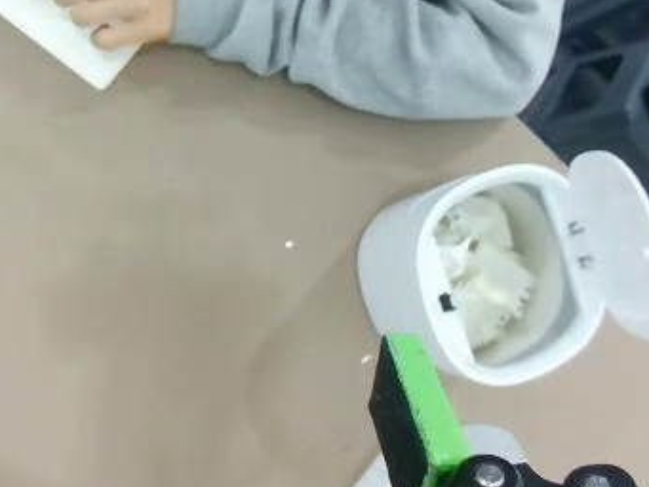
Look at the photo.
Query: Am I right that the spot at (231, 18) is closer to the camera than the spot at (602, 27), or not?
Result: yes
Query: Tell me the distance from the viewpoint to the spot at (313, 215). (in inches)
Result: 21.1 in
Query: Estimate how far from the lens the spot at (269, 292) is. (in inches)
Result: 20.7 in
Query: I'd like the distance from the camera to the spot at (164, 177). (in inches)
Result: 20.1 in
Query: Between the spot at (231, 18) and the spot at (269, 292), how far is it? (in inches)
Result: 8.1 in
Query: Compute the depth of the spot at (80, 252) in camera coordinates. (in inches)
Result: 19.5 in
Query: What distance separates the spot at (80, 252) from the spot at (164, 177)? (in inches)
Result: 3.3 in
